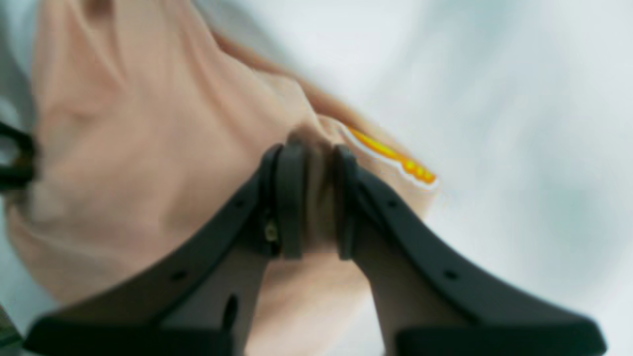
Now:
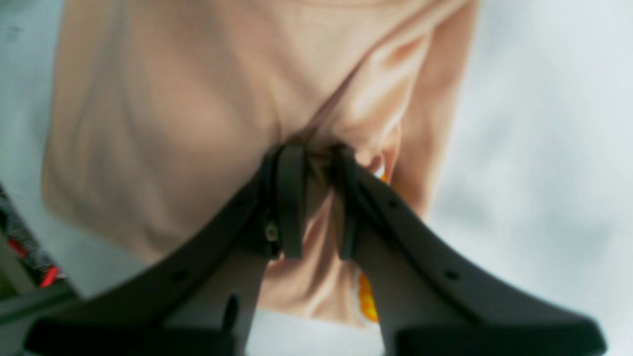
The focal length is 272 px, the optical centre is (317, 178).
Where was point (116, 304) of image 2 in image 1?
on the gripper
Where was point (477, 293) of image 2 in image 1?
on the gripper
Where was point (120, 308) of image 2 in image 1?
on the gripper
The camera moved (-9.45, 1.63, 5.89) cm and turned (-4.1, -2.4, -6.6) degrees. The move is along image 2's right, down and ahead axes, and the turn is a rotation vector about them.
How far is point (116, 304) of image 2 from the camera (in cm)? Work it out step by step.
In image 1: it moves with the camera, so can't triangulate
Depth by eye ≈ 4.9 cm
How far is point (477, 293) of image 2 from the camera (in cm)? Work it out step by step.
In image 1: it moves with the camera, so can't triangulate
Depth by eye ≈ 5.2 cm
